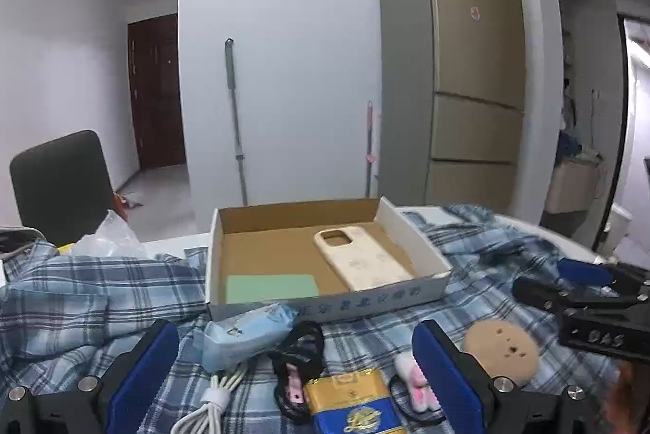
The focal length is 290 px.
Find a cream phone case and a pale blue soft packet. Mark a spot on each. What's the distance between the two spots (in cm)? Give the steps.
Cream phone case: at (361, 261), depth ≈ 33.2 cm
Pale blue soft packet: at (230, 341), depth ≈ 18.6 cm
Gap in the image plane ≈ 12.6 cm
Depth gap = 33.2 − 18.6 = 14.6 cm
Distance = √(gap in the image plane² + depth gap²) = √(12.6² + 14.6²) = 19.3 cm
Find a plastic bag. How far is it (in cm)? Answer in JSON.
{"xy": [116, 228], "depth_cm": 36.5}
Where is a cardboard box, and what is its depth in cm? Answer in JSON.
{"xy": [267, 239], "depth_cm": 38.7}
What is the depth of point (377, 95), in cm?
128.3
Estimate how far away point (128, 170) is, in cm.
323.2
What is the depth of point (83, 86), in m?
1.961
